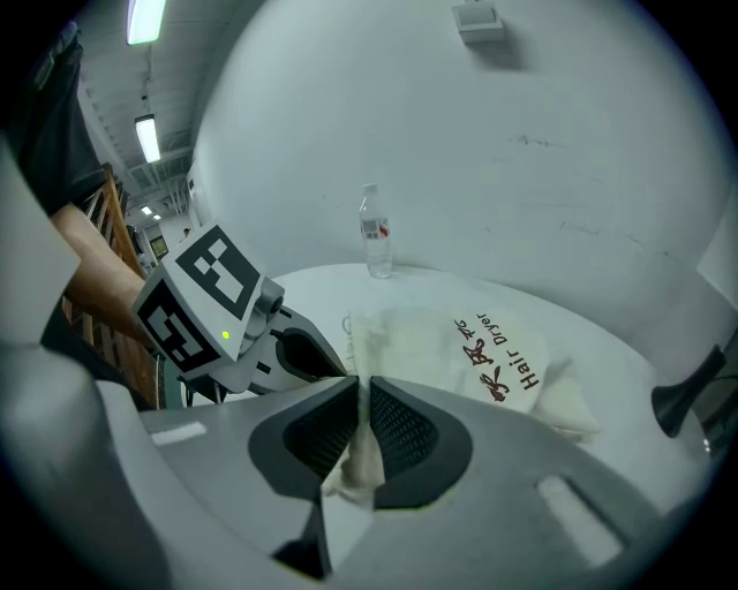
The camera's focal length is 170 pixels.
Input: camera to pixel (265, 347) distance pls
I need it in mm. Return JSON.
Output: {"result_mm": 131}
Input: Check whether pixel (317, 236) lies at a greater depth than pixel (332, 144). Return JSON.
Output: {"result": true}
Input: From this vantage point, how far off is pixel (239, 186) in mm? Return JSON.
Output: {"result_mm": 904}
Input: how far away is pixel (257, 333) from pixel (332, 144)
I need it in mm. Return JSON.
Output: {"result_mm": 565}
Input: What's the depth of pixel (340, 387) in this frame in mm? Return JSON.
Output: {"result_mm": 94}
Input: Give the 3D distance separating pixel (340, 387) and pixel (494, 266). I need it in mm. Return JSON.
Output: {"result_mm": 417}
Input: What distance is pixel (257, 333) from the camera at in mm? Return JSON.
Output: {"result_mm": 118}
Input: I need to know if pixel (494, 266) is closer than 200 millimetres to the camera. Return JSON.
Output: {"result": false}
